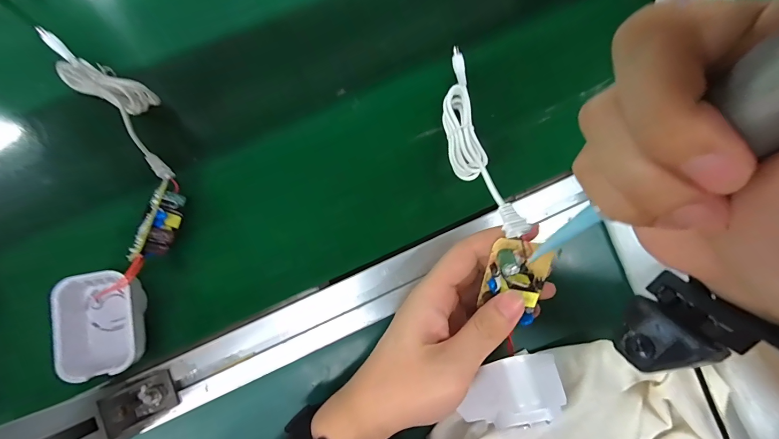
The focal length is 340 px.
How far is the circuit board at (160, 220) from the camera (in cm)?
26.1
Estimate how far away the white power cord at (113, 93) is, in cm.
29.3
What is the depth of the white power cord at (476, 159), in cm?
26.4
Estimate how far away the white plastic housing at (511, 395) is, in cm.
20.5
